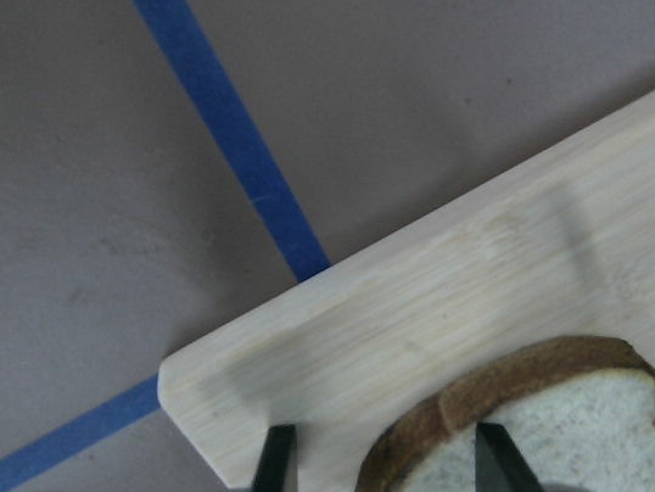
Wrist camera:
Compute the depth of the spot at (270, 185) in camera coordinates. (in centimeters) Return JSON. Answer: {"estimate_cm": 14.2}
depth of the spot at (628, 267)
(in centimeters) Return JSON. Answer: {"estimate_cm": 15.4}
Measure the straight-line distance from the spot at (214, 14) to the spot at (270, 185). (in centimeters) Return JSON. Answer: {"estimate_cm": 4.1}
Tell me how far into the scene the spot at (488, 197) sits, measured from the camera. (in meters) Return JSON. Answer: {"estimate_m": 0.145}
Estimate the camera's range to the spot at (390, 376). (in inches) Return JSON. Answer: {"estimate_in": 6.0}
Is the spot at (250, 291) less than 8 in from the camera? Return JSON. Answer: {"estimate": true}
